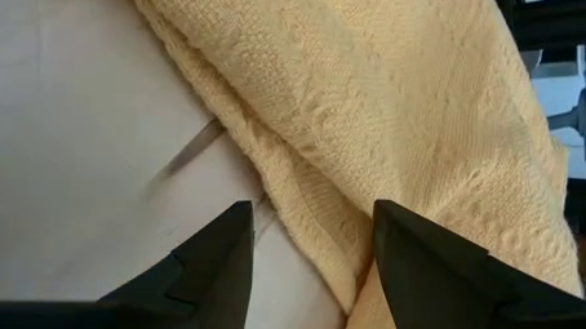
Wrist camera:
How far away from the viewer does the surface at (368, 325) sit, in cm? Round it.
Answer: 21
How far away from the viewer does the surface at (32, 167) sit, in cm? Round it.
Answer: 9
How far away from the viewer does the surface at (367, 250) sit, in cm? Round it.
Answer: 23
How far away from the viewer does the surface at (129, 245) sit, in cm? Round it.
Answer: 12
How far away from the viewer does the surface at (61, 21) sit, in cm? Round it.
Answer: 10
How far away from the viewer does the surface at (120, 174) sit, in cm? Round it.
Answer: 11
